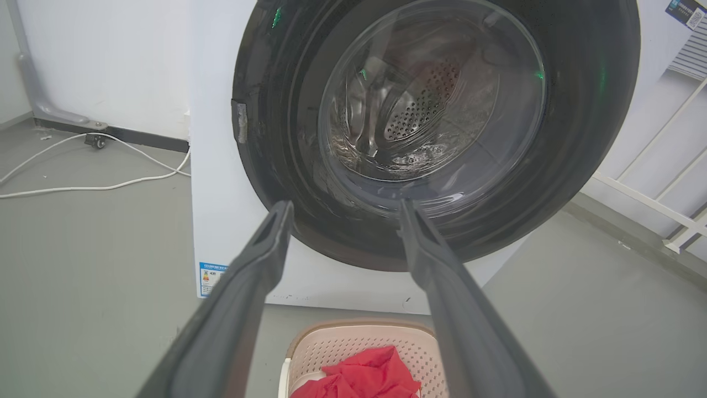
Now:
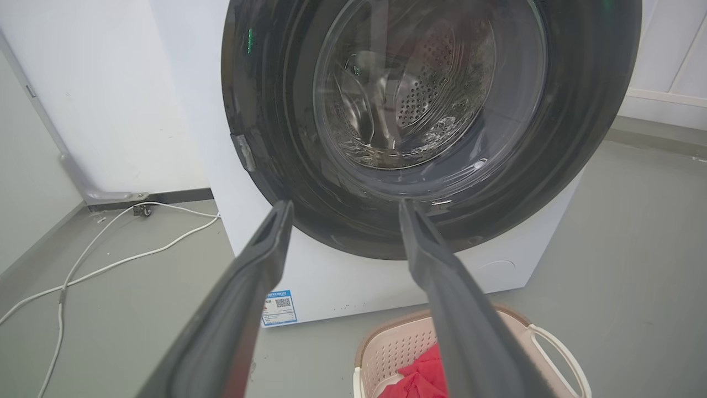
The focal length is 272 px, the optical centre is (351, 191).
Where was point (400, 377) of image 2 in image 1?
[322, 375]
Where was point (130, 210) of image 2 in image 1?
[82, 137]
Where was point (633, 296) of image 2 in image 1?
[543, 347]
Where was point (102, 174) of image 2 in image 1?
[61, 89]
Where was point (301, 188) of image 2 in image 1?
[283, 171]
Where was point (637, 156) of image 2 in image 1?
[578, 226]
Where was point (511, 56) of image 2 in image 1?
[508, 110]
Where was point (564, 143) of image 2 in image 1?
[528, 200]
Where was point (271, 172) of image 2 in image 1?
[259, 148]
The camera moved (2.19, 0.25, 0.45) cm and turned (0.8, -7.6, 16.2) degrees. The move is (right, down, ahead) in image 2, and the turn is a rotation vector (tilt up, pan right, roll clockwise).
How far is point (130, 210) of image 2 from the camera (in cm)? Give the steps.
Match in image 1: (82, 137)
Lens distortion: too large to triangulate
Estimated depth ≈ 102.2 cm
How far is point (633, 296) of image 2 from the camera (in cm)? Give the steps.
Match in image 1: (543, 347)
Lens distortion: too large to triangulate
Estimated depth ≈ 61.8 cm
